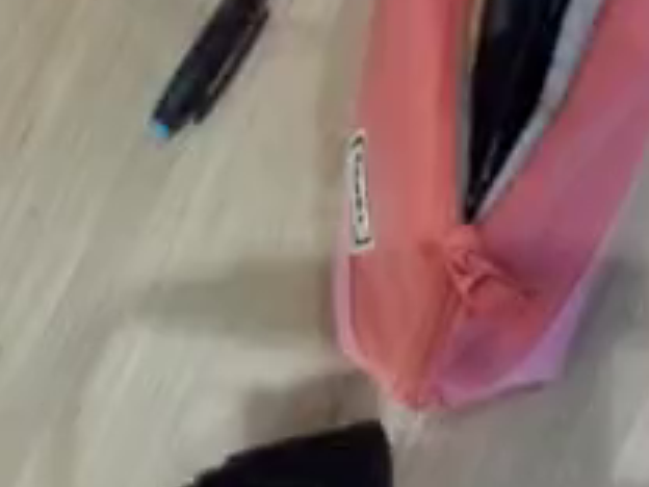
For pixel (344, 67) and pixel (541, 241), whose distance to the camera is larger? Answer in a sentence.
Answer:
That's pixel (344, 67).
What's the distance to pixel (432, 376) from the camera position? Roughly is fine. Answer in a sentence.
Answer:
It's roughly 34 centimetres from the lens.
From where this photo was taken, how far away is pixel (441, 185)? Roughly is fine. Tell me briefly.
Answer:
Looks like 31 centimetres.
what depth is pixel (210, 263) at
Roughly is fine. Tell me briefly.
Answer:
Maybe 40 centimetres.
